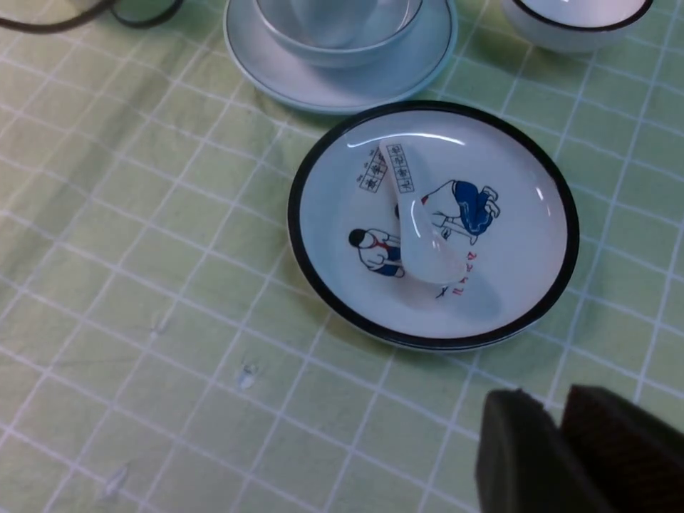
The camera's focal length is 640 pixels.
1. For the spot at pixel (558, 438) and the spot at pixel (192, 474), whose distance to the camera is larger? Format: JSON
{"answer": "spot at pixel (192, 474)"}
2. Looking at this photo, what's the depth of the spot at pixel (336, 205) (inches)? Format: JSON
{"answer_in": 17.7}
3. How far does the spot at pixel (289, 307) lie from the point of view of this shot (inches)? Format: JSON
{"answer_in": 16.6}
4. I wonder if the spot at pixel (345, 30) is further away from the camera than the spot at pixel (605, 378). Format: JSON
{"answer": true}
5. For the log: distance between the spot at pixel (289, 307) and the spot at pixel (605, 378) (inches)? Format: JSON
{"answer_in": 7.9}
